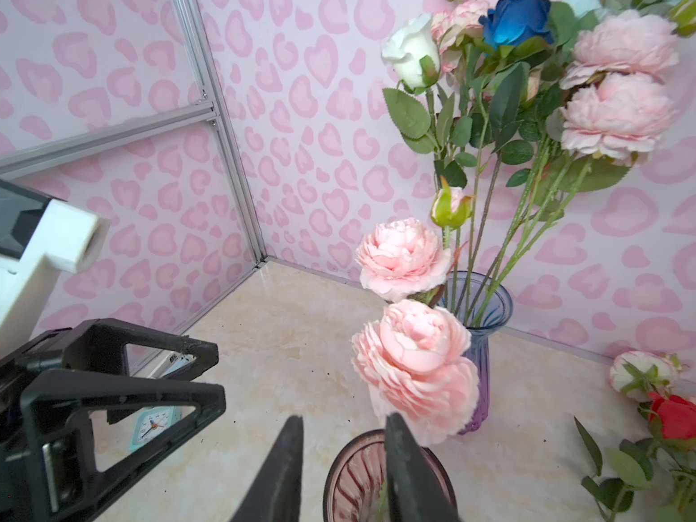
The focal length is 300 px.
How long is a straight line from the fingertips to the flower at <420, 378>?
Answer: 7.9 centimeters
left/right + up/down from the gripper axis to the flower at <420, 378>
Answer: right: 4.4 centimeters, down: 3.7 centimeters
